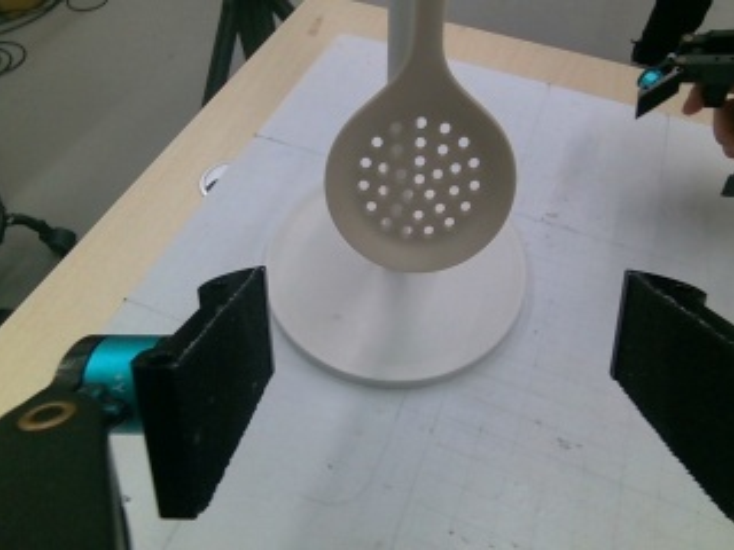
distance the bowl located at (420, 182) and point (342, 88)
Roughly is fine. 31 cm
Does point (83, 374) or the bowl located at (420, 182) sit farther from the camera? the bowl located at (420, 182)
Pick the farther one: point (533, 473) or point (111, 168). point (111, 168)
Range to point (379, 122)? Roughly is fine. 25 cm
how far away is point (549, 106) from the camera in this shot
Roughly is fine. 51 cm
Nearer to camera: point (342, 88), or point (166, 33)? point (342, 88)
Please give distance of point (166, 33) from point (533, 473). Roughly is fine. 183 cm
